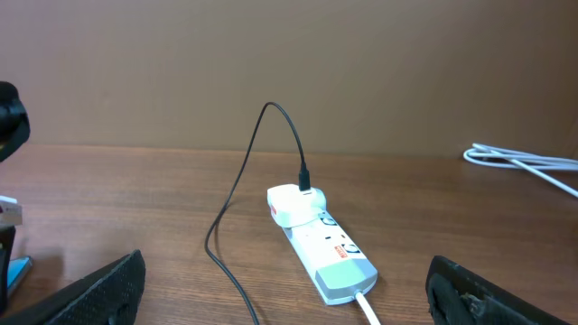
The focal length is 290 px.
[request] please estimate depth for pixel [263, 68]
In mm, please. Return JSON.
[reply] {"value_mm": 580}
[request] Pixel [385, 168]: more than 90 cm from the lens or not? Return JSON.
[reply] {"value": false}
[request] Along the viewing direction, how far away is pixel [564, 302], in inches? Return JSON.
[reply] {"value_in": 11.8}
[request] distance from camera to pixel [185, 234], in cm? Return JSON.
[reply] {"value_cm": 39.7}
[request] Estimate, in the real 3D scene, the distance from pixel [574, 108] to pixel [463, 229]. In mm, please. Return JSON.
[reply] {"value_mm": 387}
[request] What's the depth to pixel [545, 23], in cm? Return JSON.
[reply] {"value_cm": 49.9}
